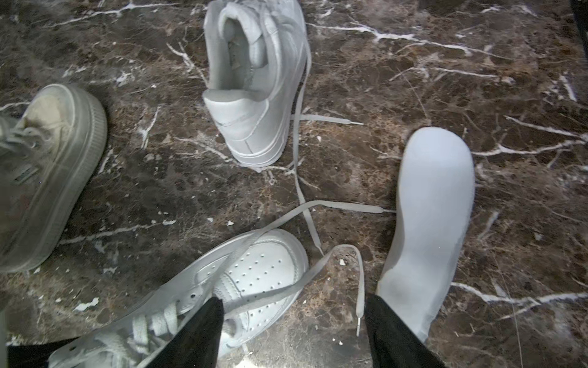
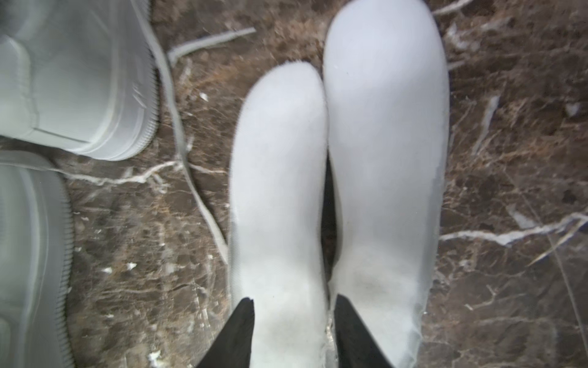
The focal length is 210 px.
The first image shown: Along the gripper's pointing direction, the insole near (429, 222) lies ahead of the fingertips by 124 mm.
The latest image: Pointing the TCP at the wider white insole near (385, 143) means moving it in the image up.
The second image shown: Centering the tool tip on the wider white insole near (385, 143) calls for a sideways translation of 60 mm to the right.
